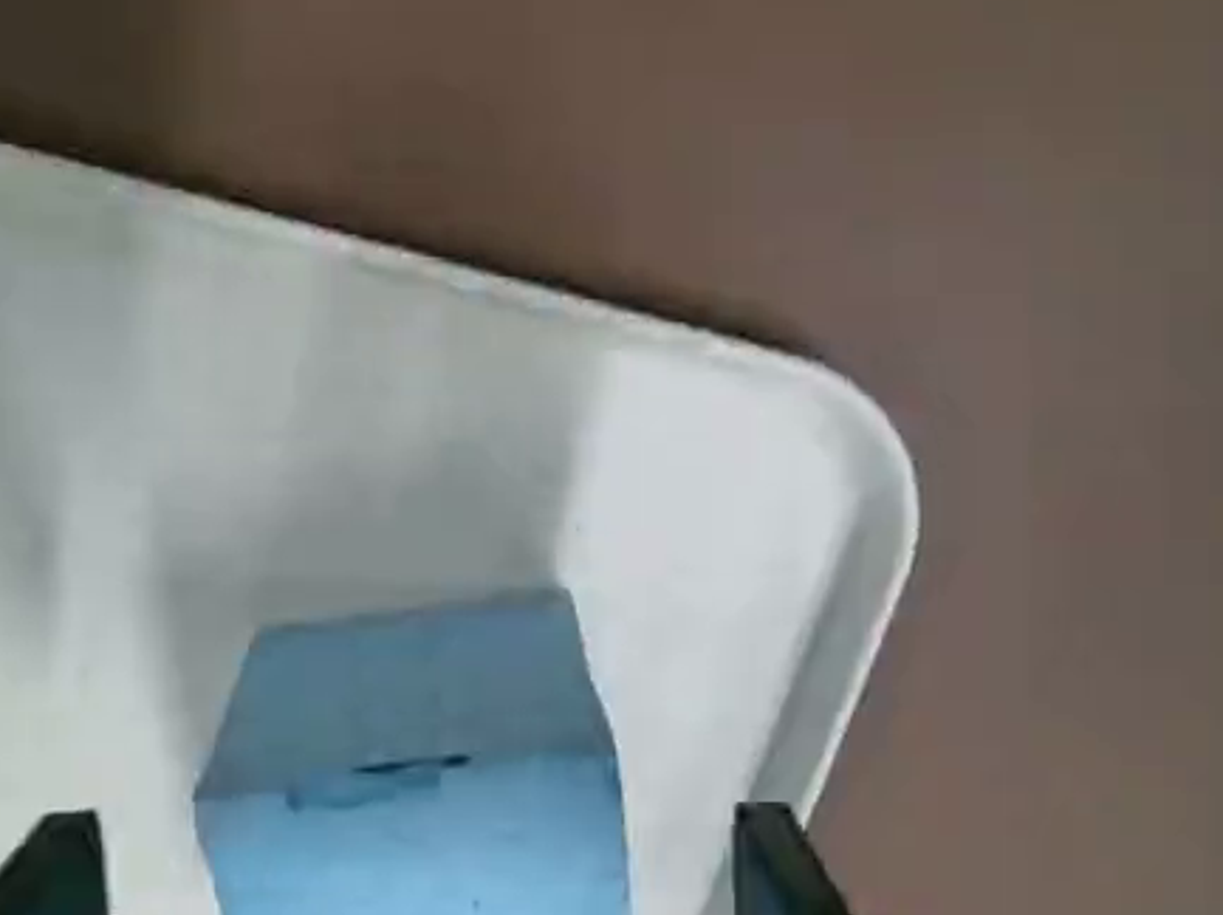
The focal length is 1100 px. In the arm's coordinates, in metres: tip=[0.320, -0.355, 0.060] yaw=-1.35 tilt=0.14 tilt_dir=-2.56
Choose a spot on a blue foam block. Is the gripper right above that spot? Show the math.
Blue foam block: at (408, 794)
Where the gripper would land: (429, 828)
Offset right in the image ≈ -0.003 m
Offset up in the image ≈ 0.006 m
Image right, in the arm's axes = (cos(yaw), sin(yaw)) = (cos(-1.35), sin(-1.35)) = (0.219, -0.976)
Image up, in the arm's axes = (-sin(yaw), cos(yaw)) = (0.976, 0.219)
Move = offset right · image right + offset up · image up = -0.003 · (0.219, -0.976) + 0.006 · (0.976, 0.219) = (0.005, 0.004) m
Target = tip + move = (0.320, -0.355) + (0.005, 0.004) = (0.325, -0.351) m
Length of the move = √(0.005² + 0.004²) = 0.006 m
Lined up (within 0.02 m)? 0.006 < 0.02, so yes
